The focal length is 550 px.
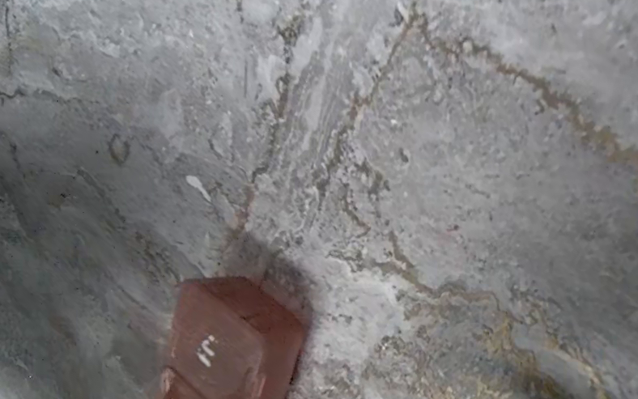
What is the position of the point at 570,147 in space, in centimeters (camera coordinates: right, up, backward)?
(5.6, 1.1, -11.5)

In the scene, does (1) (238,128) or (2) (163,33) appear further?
(2) (163,33)

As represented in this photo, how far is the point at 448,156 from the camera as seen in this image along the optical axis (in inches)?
5.40

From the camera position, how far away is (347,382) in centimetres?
15.8

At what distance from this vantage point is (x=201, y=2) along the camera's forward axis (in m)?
0.207

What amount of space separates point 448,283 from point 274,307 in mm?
56

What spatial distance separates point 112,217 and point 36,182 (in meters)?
0.064

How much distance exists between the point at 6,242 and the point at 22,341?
0.047 m

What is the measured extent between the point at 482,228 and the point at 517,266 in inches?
0.51

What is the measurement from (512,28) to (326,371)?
10.3cm

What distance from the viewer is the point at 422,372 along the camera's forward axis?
14.0 centimetres

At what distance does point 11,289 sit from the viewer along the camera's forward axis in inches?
12.23

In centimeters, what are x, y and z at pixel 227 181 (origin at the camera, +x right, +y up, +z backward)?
(-2.8, 0.4, -19.6)

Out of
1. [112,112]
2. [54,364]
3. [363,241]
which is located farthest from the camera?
[54,364]

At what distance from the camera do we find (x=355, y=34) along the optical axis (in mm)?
159

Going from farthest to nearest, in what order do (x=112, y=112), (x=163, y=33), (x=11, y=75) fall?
(x=11, y=75) → (x=112, y=112) → (x=163, y=33)

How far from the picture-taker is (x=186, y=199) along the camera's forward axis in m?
0.212

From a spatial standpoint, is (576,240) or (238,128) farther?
(238,128)

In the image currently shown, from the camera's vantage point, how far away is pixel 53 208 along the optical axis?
11.00 inches

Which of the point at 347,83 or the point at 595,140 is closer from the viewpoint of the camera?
the point at 595,140

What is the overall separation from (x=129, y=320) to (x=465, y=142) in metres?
0.164

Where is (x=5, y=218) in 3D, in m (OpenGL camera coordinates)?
(-0.151, -0.013, -0.314)

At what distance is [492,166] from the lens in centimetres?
12.8
